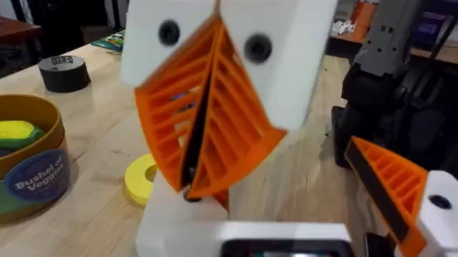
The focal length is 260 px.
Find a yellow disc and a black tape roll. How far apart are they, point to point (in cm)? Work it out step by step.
Yellow disc: at (139, 185), depth ≈ 33.8 cm
Black tape roll: at (62, 68), depth ≈ 52.5 cm
Difference in the image plane ≈ 29.4 cm
Depth difference = 52.5 − 33.8 = 18.7 cm
Straight-line distance = √(difference in the image plane² + depth difference²) = √(29.4² + 18.7²) = 34.8 cm
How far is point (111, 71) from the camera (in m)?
0.64
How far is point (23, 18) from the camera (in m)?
2.17
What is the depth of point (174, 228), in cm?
10.9
